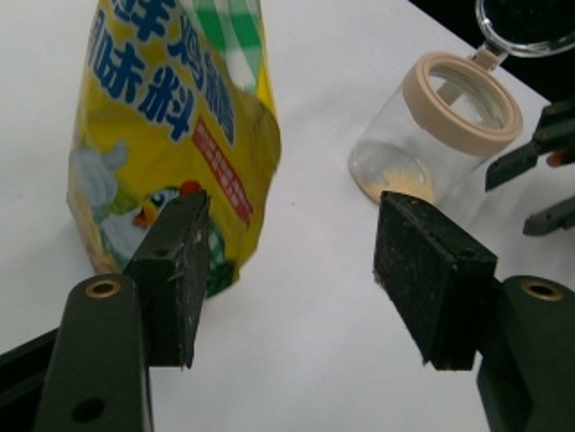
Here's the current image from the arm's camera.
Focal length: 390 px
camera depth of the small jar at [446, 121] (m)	0.232
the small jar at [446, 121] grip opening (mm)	72
